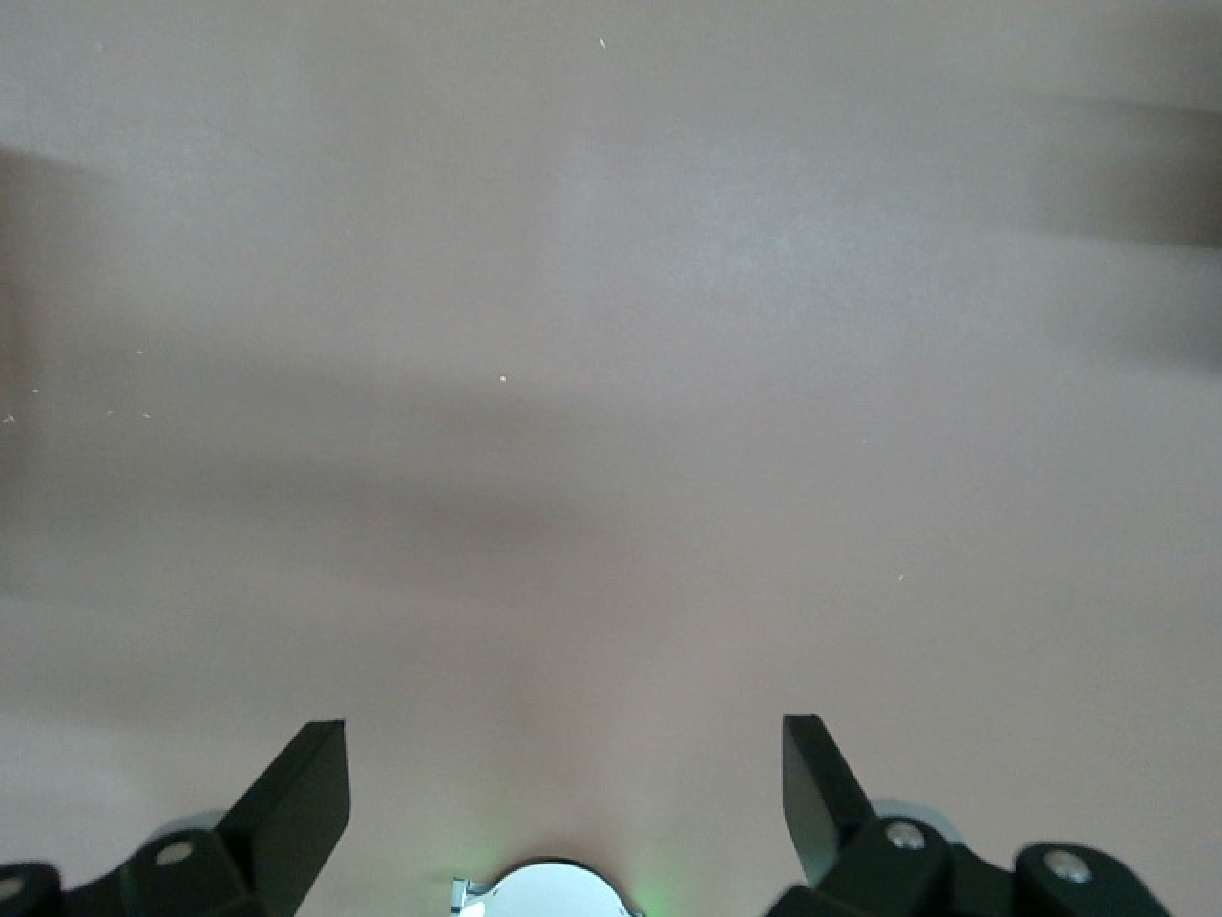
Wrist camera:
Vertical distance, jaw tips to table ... 477 millimetres
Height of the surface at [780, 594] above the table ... 0 millimetres
